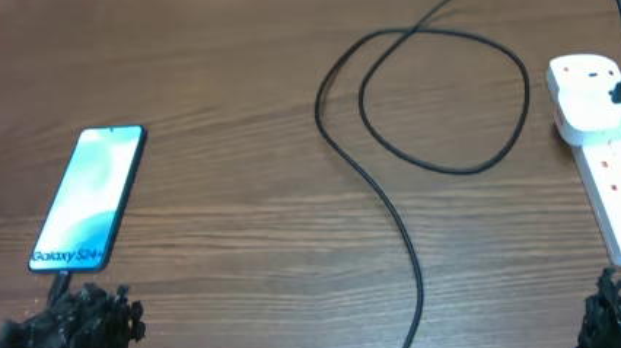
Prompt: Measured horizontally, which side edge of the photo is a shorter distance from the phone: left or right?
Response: left

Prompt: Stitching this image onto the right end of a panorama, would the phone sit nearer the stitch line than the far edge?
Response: yes

